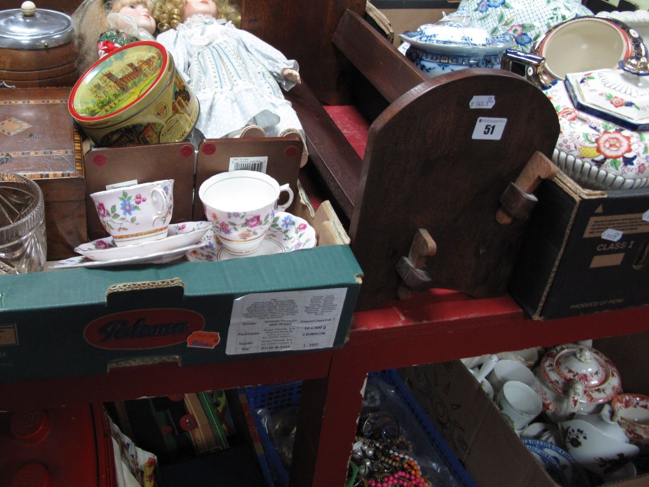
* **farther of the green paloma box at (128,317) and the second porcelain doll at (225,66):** the second porcelain doll
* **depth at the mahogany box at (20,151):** 88.7 cm
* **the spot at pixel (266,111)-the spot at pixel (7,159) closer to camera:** the spot at pixel (7,159)
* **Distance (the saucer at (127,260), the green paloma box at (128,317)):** 5.4 cm
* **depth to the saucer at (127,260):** 80.5 cm
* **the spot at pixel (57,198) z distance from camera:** 86.9 cm
